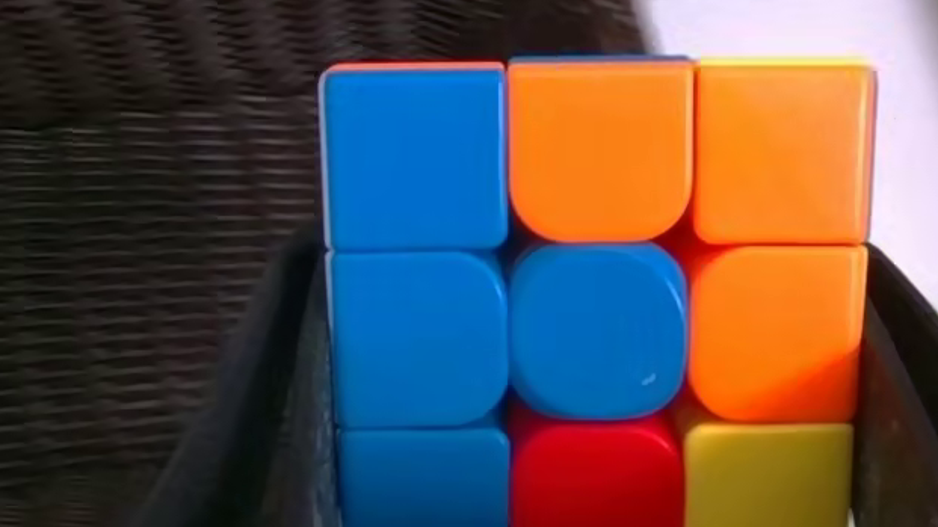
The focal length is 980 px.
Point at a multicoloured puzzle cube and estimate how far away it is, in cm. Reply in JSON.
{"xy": [598, 210], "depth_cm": 10.8}
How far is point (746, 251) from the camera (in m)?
0.109
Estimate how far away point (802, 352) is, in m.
0.110
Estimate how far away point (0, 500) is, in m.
0.306
